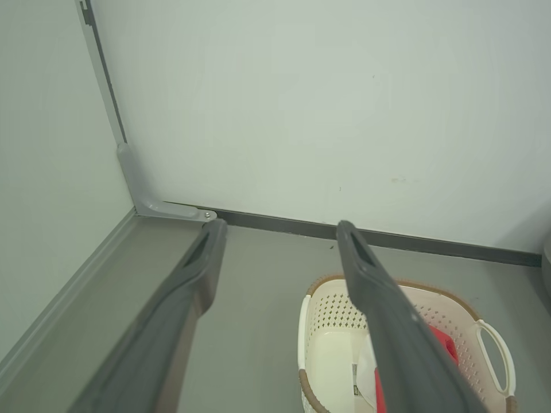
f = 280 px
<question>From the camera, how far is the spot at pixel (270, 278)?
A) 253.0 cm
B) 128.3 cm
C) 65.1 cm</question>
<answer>C</answer>
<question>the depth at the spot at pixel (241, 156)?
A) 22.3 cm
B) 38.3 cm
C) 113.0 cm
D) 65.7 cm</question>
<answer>D</answer>
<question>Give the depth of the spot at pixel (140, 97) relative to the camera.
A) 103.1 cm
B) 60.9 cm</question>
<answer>B</answer>
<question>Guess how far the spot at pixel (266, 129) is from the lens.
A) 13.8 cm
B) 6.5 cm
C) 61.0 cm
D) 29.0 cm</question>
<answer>C</answer>
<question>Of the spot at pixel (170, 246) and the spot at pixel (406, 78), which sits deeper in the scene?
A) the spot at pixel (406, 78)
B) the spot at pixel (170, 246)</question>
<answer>B</answer>
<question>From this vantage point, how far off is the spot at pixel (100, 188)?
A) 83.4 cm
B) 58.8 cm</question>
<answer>B</answer>
